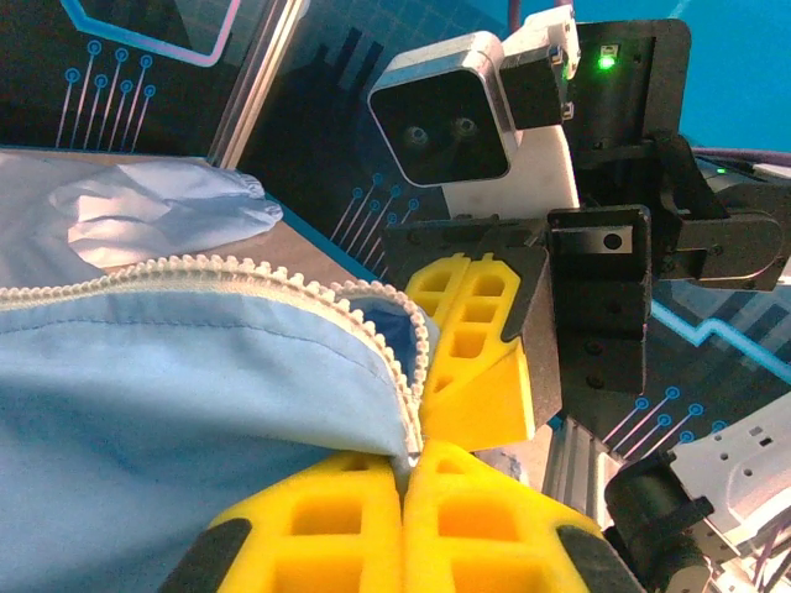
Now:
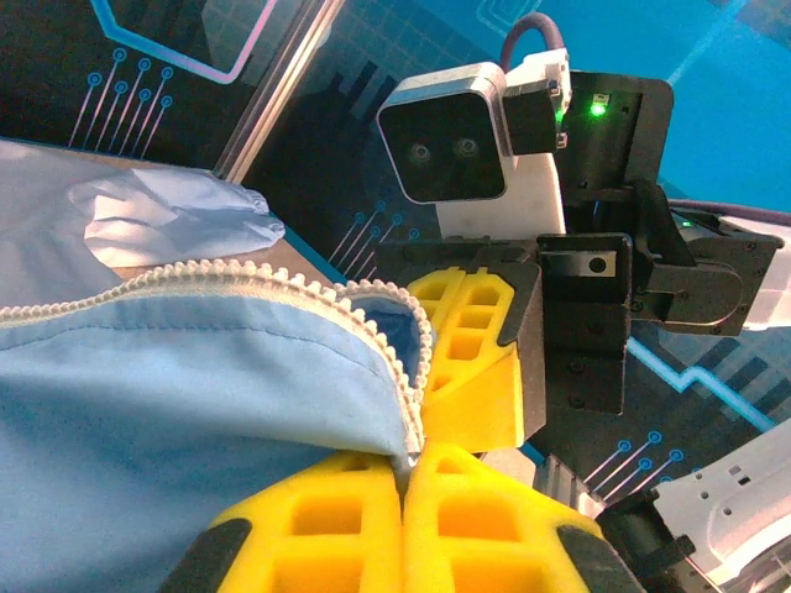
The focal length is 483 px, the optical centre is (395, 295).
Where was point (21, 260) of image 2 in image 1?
[8, 269]
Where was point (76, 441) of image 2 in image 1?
moved
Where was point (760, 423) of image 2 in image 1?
[782, 371]
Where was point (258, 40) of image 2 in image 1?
[237, 17]
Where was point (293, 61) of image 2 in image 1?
[275, 35]
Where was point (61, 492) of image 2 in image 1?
moved
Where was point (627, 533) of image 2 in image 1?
[643, 495]
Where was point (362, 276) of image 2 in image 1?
[365, 252]
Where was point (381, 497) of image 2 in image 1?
on the gripper
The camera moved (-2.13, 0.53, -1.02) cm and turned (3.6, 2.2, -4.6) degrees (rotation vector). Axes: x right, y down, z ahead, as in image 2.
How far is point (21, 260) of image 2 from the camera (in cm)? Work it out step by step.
Match in image 1: (8, 269)
Lens distortion: small
With the camera's turn undone = (8, 269) rotated by (-3.6, -2.2, 4.6) degrees = (-20, 266)
Disparity in x = -20 − 21 = -41 px
Pixels from centre = -20 − 395 = -415 px
Depth = (focal length × move right − pixels from centre × move ahead) / disparity = (483 × (-2.13) − (-415) × (-1.02)) / (-41) = (-1028.79 − 423.3) / (-41) = -1452.09 / (-41) = 35.4 cm
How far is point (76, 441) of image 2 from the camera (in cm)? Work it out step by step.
Match in image 1: it moved, so can't triangulate
Depth ≈ 8.5 cm
